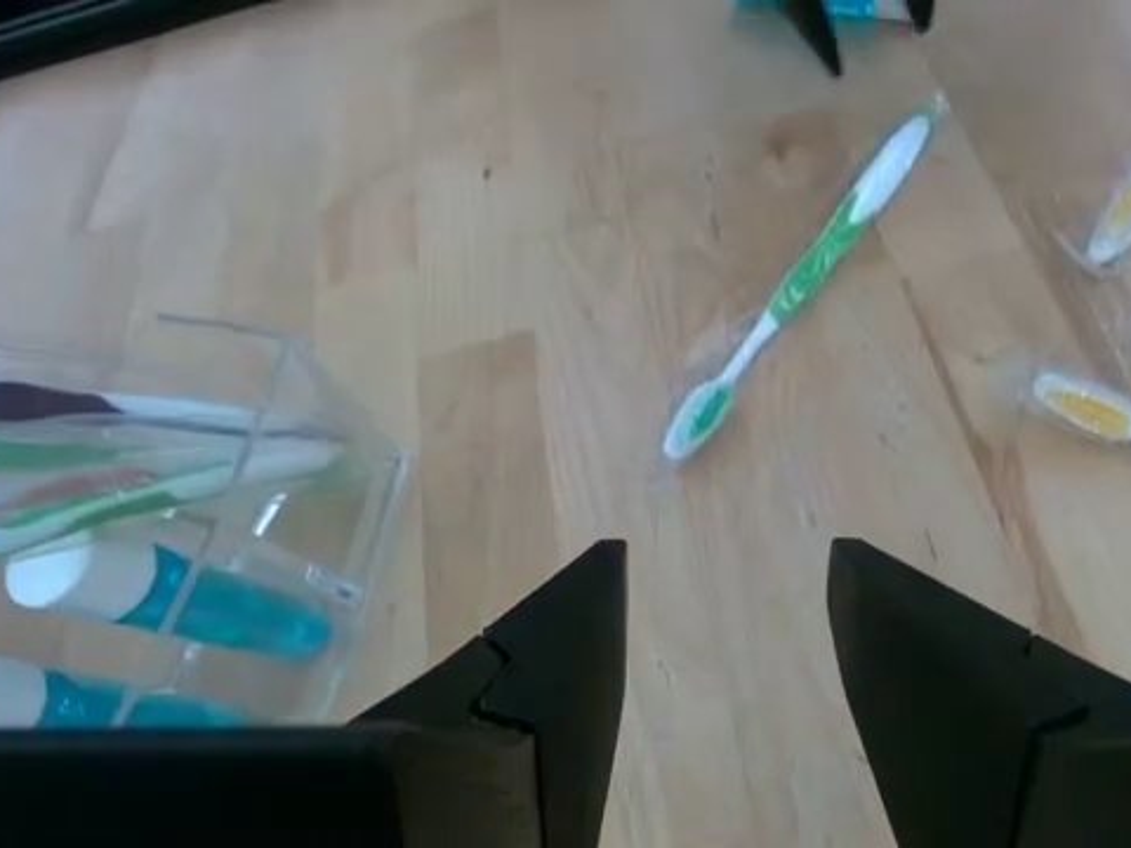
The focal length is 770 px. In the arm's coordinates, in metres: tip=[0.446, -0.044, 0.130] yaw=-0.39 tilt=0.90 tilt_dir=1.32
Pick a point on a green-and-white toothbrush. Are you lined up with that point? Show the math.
Green-and-white toothbrush: at (708, 403)
Spot straight below the gripper: (770, 723)
Gap right in the image ≈ -0.012 m
Gap up in the image ≈ 0.099 m
Image right, in the arm's axes = (cos(yaw), sin(yaw)) = (cos(-0.39), sin(-0.39)) = (0.925, -0.380)
Image up, in the arm's axes = (-sin(yaw), cos(yaw)) = (0.380, 0.925)
Move = gap right × image right + gap up × image up = -0.012 × (0.925, -0.380) + 0.099 × (0.380, 0.925) = (0.027, 0.096) m
Target = tip + move = (0.446, -0.044) + (0.027, 0.096) = (0.473, 0.052) m
Length of the move = √(0.027² + 0.096²) = 0.100 m
Lined up (within 0.02 m)? 0.100 ≥ 0.02, so no
